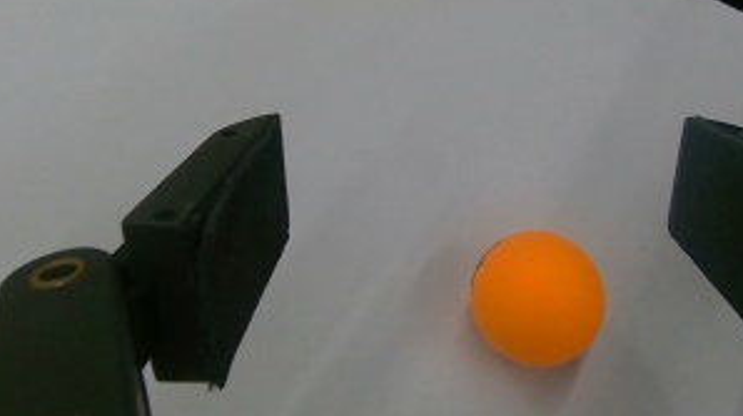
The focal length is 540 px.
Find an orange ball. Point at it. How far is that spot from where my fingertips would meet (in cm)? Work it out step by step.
Where the fingertips would meet: at (472, 151), depth: about 11.2 cm
Orange ball: at (534, 285), depth: about 15.1 cm
Ahead = object depth - fingertip depth = 15.1 - 11.2 = 3.9 cm
Right of the fingertips: about 2.1 cm
Down from the fingertips: about 3.8 cm
Total distance = sqrt(ahead^2 + right^2 + down^2) = sqrt(3.9^2 + 2.1^2 + 3.8^2) = 5.8 cm
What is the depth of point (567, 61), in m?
0.256
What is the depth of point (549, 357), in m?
0.154
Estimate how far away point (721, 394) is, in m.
0.178
